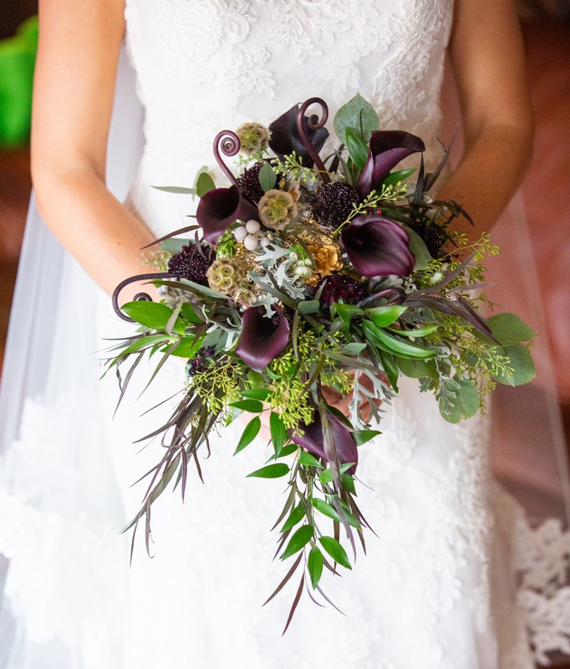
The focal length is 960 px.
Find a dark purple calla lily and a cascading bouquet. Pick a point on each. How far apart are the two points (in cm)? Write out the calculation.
Dark purple calla lily: at (377, 247), depth ≈ 93.4 cm
Cascading bouquet: at (318, 313), depth ≈ 97.4 cm
Difference across the image ≈ 8.4 cm
Depth difference = 97.4 − 93.4 = 4.0 cm
Total distance = √(difference across the image² + depth difference²) = √(8.4² + 4.0²) = 9.3 cm
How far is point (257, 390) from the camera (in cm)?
95.4
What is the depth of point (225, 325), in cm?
99.2
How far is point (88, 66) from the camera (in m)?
1.272
